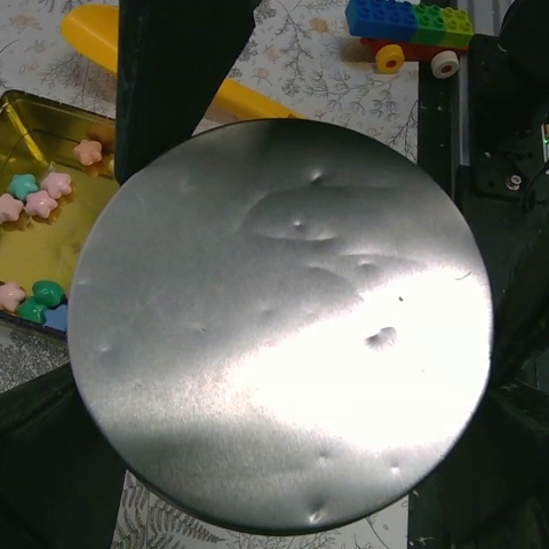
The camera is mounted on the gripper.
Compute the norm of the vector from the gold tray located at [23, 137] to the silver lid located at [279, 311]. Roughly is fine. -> About 42 centimetres
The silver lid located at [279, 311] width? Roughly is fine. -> About 8 centimetres
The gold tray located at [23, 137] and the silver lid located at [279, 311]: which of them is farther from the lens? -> The gold tray
